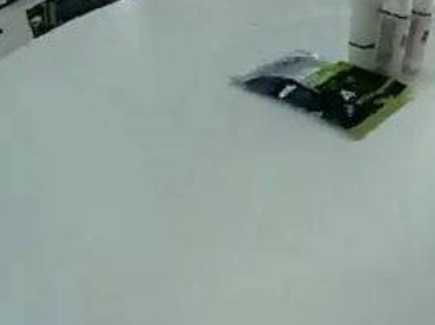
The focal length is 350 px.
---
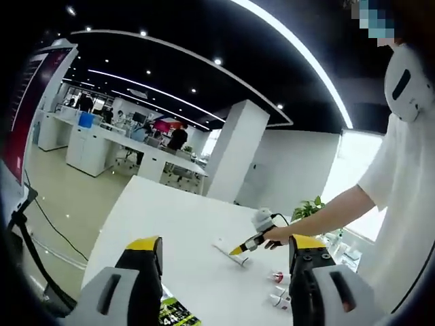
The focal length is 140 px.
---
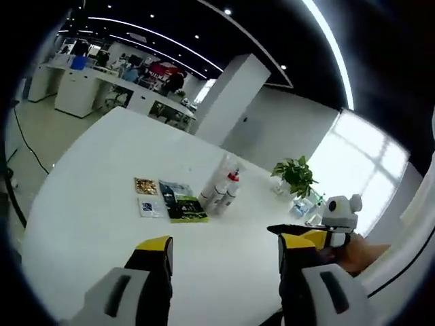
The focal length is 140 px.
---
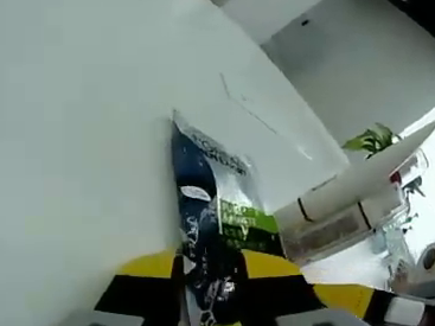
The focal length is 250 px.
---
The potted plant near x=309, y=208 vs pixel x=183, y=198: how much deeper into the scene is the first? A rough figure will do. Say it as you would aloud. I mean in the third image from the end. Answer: eighteen centimetres
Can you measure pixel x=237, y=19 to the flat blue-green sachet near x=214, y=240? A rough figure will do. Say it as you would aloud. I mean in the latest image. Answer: two hundred sixty-four centimetres
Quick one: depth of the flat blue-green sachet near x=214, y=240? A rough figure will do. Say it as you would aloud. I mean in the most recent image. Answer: fifteen centimetres
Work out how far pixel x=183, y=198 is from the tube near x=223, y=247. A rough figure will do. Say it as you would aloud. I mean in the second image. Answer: forty-seven centimetres
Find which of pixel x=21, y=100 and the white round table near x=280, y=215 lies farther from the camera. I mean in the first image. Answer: pixel x=21, y=100
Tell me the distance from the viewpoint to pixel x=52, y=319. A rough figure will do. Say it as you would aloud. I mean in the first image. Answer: twenty centimetres
